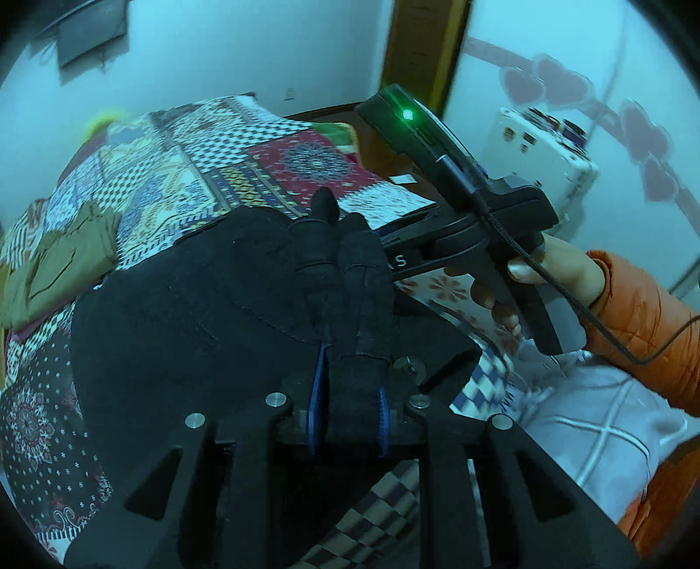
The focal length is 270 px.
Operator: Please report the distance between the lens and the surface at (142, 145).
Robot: About 17.2 in
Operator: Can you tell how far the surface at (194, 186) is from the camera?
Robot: About 12.6 in
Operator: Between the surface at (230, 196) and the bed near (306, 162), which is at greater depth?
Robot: The bed near (306, 162)
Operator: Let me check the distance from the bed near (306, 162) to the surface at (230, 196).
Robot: About 5.9 in
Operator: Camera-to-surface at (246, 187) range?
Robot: About 13.3 in
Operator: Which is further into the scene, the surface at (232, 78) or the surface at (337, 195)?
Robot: The surface at (232, 78)
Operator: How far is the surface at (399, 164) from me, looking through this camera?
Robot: About 58.3 in
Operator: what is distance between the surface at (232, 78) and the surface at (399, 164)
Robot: About 46.4 in
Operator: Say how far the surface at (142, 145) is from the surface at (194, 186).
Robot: About 14.0 in
